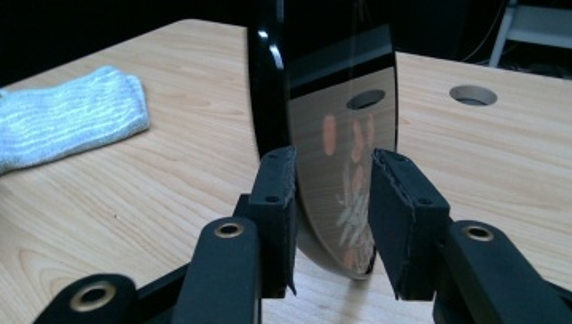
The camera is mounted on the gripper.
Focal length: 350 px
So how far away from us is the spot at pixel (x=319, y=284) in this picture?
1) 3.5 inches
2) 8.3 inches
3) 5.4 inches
2)
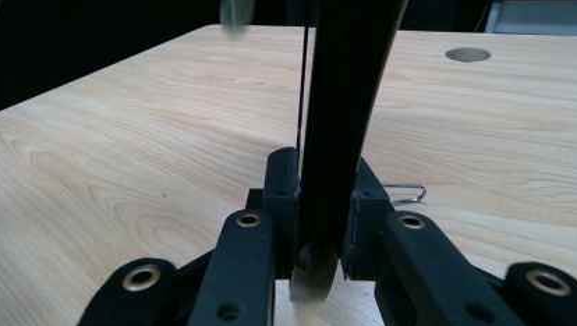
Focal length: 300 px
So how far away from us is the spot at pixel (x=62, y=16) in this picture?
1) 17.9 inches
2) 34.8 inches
2)
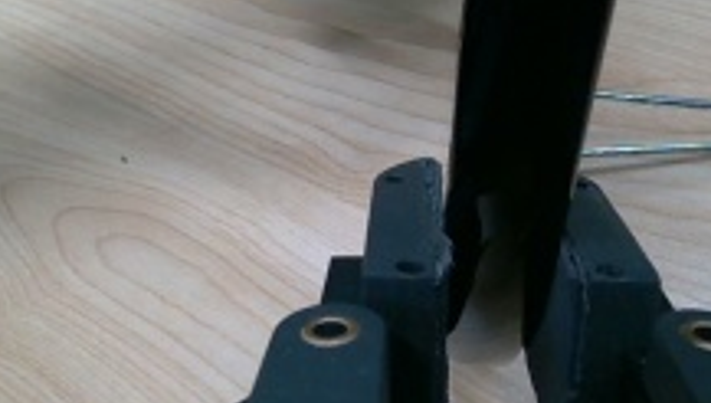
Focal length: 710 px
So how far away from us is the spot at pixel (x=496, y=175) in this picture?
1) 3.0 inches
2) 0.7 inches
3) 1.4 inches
1)
